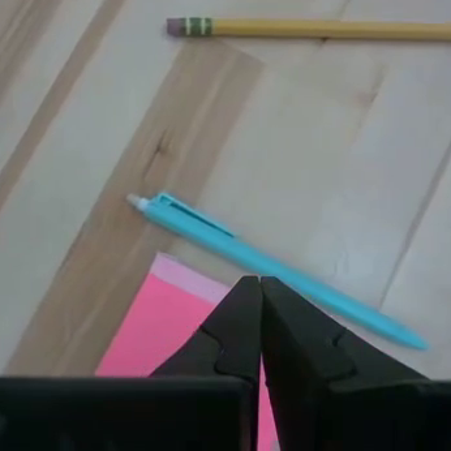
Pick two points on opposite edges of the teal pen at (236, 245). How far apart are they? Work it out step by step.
True span: about 13.9 cm
Opposite edges: (135, 195), (420, 337)
Span in the image = sqrt((420 - 135)^2 + (337 - 195)^2) = 318 px
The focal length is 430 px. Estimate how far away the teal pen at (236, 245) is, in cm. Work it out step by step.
Depth = focal length * true span / span in the image = 430 * 13.9 / 318 = 18.8 cm
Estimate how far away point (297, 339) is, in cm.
7.1
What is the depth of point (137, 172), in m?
0.190
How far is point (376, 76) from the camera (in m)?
0.198
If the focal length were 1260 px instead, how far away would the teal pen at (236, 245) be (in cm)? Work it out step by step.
Depth = focal length * true span / span in the image = 1260 * 13.9 / 318 = 55.1 cm
